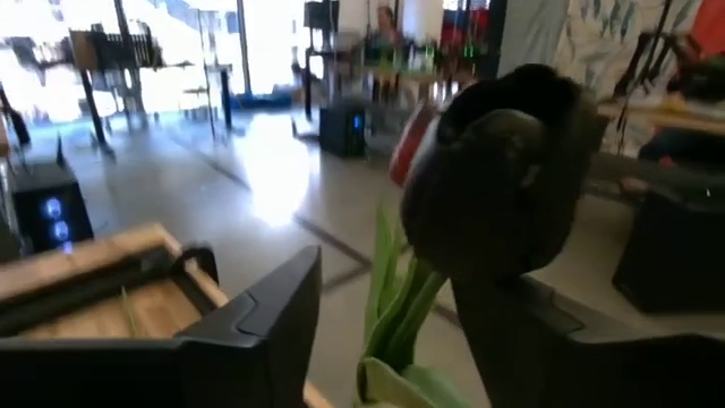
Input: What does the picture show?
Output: A gripper's two dark jaws are in front of green leaves and a blurry dark object, in a bright room with desks, computer cases and a shiny floor.
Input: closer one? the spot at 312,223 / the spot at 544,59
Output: the spot at 312,223
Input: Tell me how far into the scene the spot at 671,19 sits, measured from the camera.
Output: approx. 3.19 meters
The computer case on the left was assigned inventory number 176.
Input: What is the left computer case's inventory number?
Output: The left computer case's inventory number is 176.
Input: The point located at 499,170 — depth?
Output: approx. 0.08 meters
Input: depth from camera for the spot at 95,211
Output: approx. 2.43 meters
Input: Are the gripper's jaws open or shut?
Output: Open
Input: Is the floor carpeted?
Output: No, the floor is smooth and shiny.
